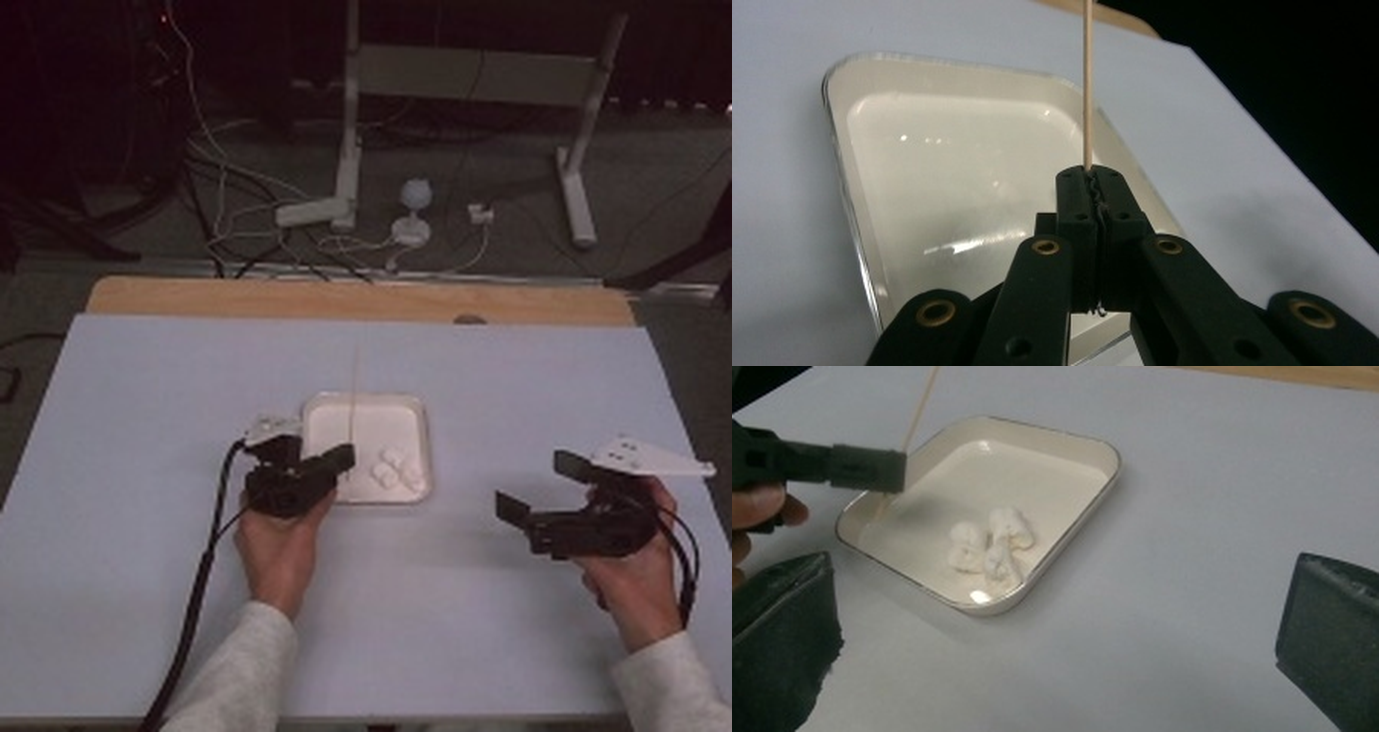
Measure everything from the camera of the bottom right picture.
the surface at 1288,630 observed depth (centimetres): 9.2
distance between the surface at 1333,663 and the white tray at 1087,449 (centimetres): 24.5
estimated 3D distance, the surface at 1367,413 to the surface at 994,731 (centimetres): 30.5
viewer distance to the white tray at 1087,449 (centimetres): 31.0
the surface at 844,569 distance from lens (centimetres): 28.3
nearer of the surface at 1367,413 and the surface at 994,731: surface at 994,731
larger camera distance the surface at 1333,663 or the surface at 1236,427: surface at 1236,427
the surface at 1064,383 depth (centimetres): 41.0
